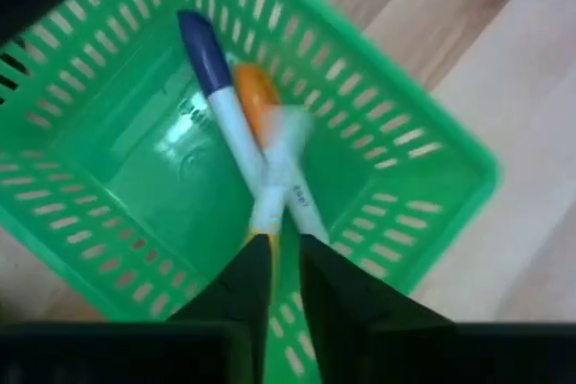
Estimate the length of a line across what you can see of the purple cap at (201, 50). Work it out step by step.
True size ≈ 1.3 cm
Endpoints: (188, 55), (217, 44)
Size in pixels = √((217 − 188)² + (55 − 44)²) = 31 px
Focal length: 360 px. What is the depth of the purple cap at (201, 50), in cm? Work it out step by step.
Distance from the camera = focal length × true size / size in pixels = 360 × 1.3 / 31 = 15.1 cm
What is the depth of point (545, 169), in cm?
17.0
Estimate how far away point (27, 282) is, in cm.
15.5
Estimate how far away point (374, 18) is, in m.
0.166
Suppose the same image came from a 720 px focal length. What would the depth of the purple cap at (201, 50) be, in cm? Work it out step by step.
Distance from the camera = focal length × true size / size in pixels = 720 × 1.3 / 31 = 30.2 cm
